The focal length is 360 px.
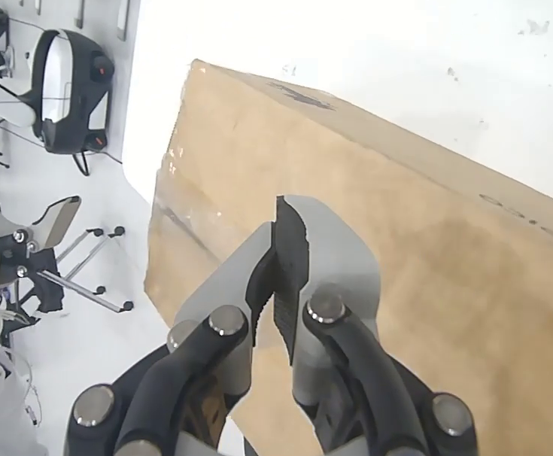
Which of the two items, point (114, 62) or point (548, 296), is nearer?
point (548, 296)

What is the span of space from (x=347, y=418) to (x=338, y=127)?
0.154 m

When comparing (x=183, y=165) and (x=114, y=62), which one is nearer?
(x=183, y=165)

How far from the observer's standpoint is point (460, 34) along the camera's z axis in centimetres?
27.7

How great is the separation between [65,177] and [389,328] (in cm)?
321.1

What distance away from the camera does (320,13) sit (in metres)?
0.367

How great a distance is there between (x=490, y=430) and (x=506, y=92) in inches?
9.28

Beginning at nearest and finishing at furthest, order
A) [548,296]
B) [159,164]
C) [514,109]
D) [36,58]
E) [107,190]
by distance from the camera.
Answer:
[548,296] → [514,109] → [159,164] → [36,58] → [107,190]

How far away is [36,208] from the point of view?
11.292ft

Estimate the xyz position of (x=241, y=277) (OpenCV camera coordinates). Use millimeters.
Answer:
(-11, 14, 102)

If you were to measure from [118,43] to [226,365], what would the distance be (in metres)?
2.363

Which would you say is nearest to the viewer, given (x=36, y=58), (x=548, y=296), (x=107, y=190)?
(x=548, y=296)

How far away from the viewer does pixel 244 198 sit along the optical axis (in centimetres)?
23.3

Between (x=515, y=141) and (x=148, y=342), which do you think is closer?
(x=515, y=141)

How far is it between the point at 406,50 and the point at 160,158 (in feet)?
1.518

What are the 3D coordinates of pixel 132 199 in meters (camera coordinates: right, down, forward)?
(-0.854, -0.165, 2.090)

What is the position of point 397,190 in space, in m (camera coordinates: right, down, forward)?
(0.053, -0.017, 0.160)

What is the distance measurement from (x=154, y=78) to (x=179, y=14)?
0.120m

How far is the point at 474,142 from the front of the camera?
0.281 metres

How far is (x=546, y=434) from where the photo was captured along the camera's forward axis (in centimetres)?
12.5

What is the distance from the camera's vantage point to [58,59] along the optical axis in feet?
6.066

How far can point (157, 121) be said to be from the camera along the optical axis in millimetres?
629

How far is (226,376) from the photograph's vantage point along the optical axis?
0.083 metres
